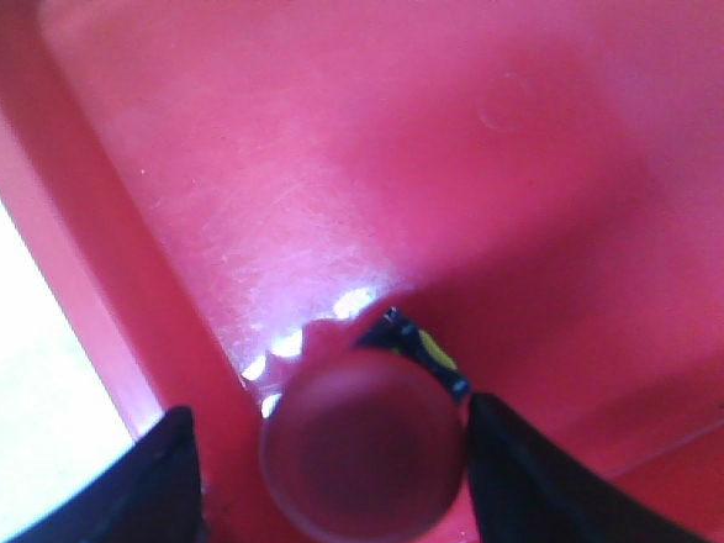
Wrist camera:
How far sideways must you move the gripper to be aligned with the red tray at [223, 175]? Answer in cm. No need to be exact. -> Something like 4 cm to the left.
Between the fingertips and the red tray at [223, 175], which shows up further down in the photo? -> In the photo, the fingertips appear further down.
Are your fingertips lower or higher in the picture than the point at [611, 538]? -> In the picture, the fingertips appear higher than the point at [611, 538].
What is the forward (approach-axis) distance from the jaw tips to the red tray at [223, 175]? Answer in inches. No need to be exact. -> Around 4 in to go.
